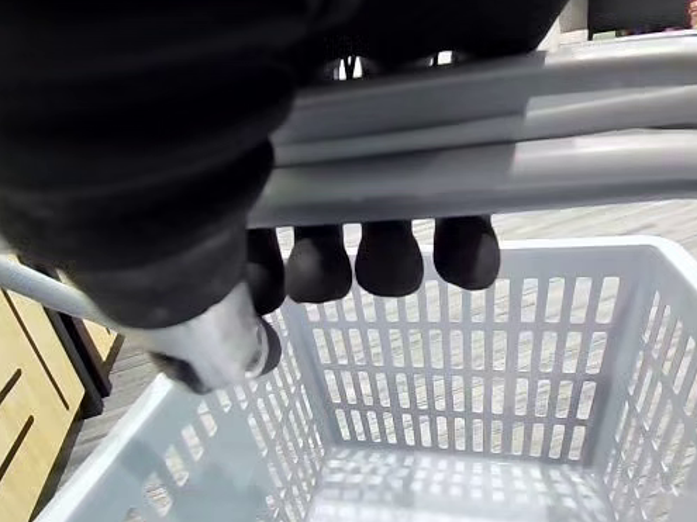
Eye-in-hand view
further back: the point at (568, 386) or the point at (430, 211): the point at (568, 386)
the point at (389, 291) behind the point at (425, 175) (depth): 40 mm
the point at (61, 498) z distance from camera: 157 mm
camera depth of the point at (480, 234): 106 mm
